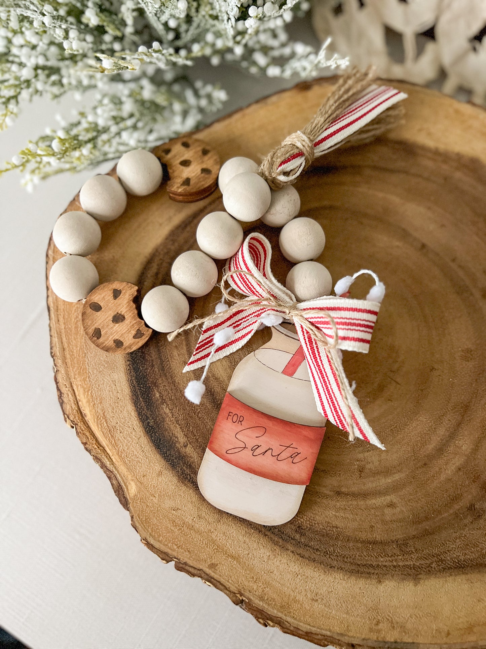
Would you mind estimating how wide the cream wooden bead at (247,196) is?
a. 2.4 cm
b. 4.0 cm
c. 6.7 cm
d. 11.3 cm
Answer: a
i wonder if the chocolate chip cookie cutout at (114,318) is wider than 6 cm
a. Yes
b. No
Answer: b
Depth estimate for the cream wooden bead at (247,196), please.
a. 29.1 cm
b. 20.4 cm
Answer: a
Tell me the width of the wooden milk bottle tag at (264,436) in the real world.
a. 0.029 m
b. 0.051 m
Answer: b
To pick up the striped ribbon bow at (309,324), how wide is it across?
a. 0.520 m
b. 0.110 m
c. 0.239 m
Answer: b
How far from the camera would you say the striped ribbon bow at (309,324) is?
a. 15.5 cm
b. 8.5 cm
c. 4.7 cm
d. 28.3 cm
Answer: d
